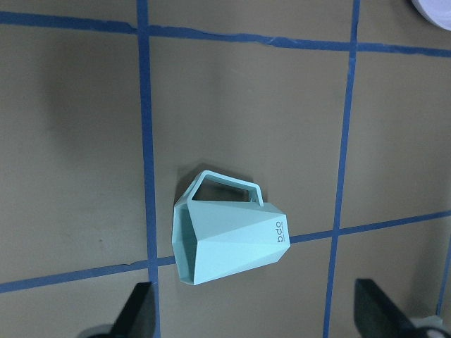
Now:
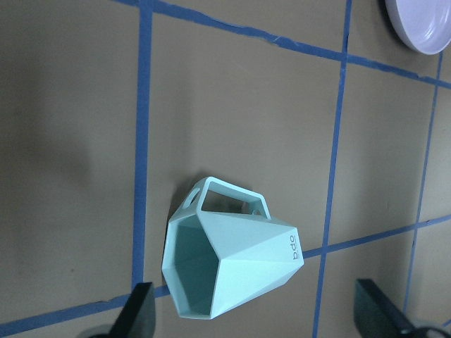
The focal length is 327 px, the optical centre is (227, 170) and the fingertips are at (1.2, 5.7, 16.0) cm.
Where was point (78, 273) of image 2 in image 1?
[105, 243]
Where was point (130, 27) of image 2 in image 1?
[131, 52]
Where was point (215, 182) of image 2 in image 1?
[211, 174]
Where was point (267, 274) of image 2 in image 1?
[248, 253]
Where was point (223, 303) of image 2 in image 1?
[205, 274]
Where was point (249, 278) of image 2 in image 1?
[228, 256]
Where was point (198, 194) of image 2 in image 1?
[192, 186]
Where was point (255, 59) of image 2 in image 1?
[250, 62]
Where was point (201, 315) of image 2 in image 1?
[191, 282]
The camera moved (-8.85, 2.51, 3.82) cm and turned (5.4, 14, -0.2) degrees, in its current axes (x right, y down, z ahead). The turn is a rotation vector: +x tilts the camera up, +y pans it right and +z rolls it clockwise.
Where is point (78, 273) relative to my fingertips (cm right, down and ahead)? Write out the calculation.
Match in image 1: (105, 243)
Lens distortion: small
Corrected for the turn = (105, 243) rotated by (-5.4, -14, 0.2) degrees = (-3, 288)
Disparity in x = -3 − 78 = -81 px
Pixels from centre = -3 − 227 = -230 px
Depth = (focal length × move right − pixels from centre × move ahead) ÷ disparity = (327 × (-8.85) − (-230) × 3.82) ÷ (-81) = (-2893.95 − (-878.6)) ÷ (-81) = -2015.35 ÷ (-81) = 24.9 cm
Right of the camera = (x − centre x) × depth ÷ focal length = (78 − 227) × 24.9 ÷ 327 = -11.3 cm
Down from the camera = (y − centre y) × depth ÷ focal length = (273 − 170) × 24.9 ÷ 327 = 7.8 cm
Offset = (right, down, depth) − fingertips = (-11.3, 7.8, 24.9) − (1.2, 5.7, 16.0) = (-12.5, 2.1, 8.9) cm
Would closing now pinch that exact spot? no
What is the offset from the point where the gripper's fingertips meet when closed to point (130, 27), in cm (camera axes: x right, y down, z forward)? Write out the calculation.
Match in image 1: (131, 52)
Lens distortion: small
Corrected for the turn = (131, 52) rotated by (-5.4, -14, 0.2) degrees = (41, 75)
Disparity in x = 41 − 130 = -89 px
Pixels from centre = 41 − 227 = -186 px
Depth = (focal length × move right − pixels from centre × move ahead) ÷ disparity = (327 × (-8.85) − (-186) × 3.82) ÷ (-89) = (-2893.95 − (-710.52)) ÷ (-89) = -2183.43 ÷ (-89) = 24.5 cm
Right of the camera = (x − centre x) × depth ÷ focal length = (130 − 227) × 24.5 ÷ 327 = -7.3 cm
Down from the camera = (y − centre y) × depth ÷ focal length = (27 − 170) × 24.5 ÷ 327 = -10.7 cm
Offset = (right, down, depth) − fingertips = (-7.3, -10.7, 24.5) − (1.2, 5.7, 16.0) = (-8.5, -16.4, 8.5) cm
Would closing now pinch that exact spot? no
